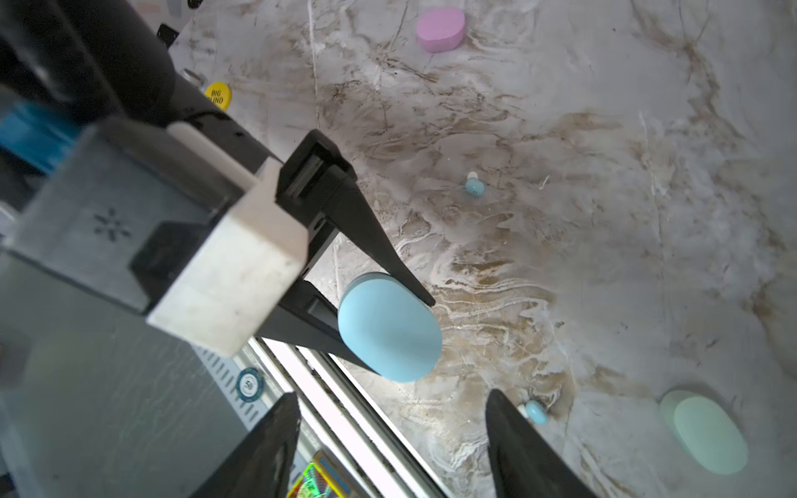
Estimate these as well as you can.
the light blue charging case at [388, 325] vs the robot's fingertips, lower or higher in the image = higher
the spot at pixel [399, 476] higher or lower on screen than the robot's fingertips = lower
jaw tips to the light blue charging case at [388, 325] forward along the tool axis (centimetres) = 4.5
